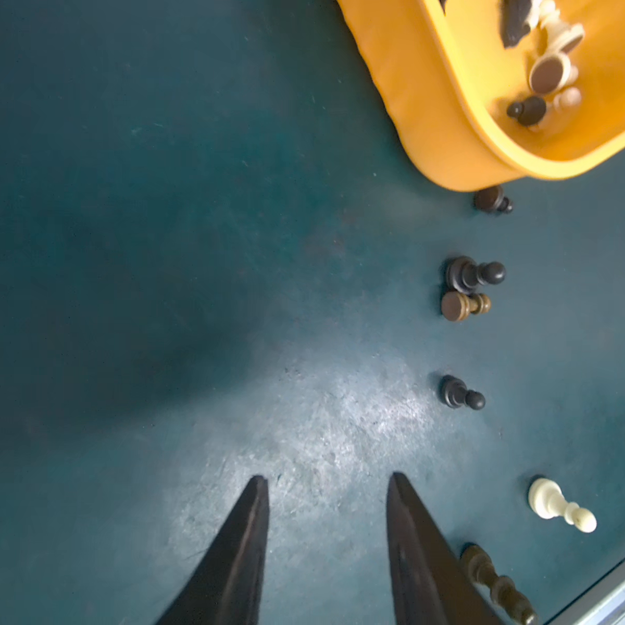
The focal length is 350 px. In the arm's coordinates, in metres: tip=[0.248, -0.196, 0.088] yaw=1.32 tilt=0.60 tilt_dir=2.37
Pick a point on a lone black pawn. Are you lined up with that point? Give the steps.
Lone black pawn: pixel (460, 391)
Spot straight below the gripper: (275, 423)
Offset right in the image ≈ 0.100 m
Offset up in the image ≈ 0.010 m
Image right, in the arm's axes = (cos(yaw), sin(yaw)) = (cos(1.32), sin(1.32)) = (0.248, 0.969)
Image up, in the arm's axes = (-sin(yaw), cos(yaw)) = (-0.969, 0.248)
Move = offset right × image right + offset up × image up = 0.100 × (0.248, 0.969) + 0.010 × (-0.969, 0.248) = (0.015, 0.099) m
Goal = tip + move = (0.248, -0.196) + (0.015, 0.099) = (0.263, -0.097) m
Length of the move = √(0.015² + 0.099²) = 0.100 m
Lined up (within 0.02 m)? 0.100 ≥ 0.02, so no
